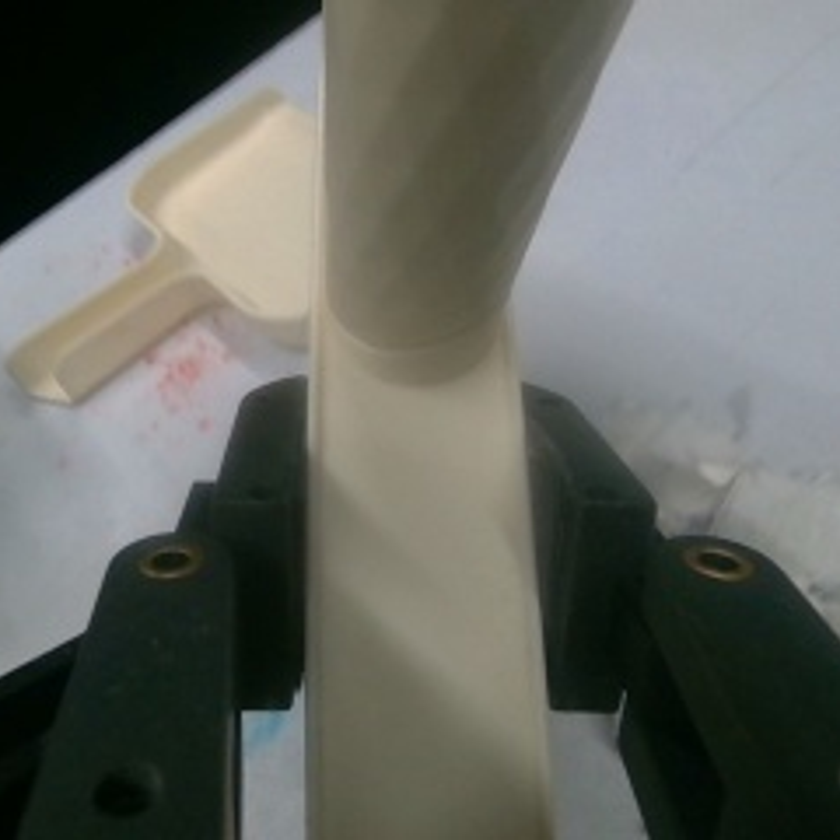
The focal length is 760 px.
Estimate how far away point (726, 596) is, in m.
0.067
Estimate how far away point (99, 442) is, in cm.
28.4
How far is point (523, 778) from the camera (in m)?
0.074
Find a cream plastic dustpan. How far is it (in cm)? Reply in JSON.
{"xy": [222, 197], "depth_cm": 36.3}
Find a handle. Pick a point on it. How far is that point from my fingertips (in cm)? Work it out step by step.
Where the fingertips would meet: pixel (398, 464), depth ≈ 11.2 cm
Handle: pixel (113, 323), depth ≈ 29.3 cm
Ahead = object depth − fingertip depth = 29.3 − 11.2 = 18.1 cm
Right of the fingertips ≈ -9.5 cm
Down from the fingertips ≈ -4.3 cm
Total distance = √(ahead² + right² + down²) = √(18.1² + (-9.5)² + (-4.3)²) = 20.9 cm
